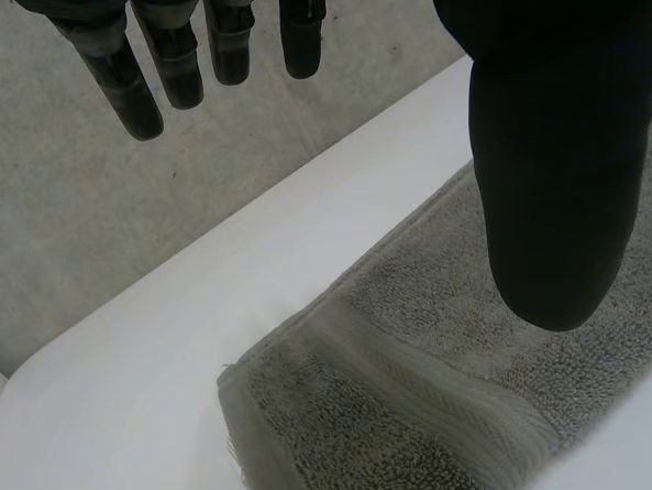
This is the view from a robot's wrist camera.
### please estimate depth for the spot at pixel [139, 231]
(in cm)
63.5 centimetres

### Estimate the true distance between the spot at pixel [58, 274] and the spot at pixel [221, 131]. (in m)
0.312 metres

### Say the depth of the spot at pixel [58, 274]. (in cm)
60.5 centimetres

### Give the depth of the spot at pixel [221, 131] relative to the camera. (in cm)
64.8 centimetres

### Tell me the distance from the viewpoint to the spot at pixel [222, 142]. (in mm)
653 millimetres

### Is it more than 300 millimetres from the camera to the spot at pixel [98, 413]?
yes

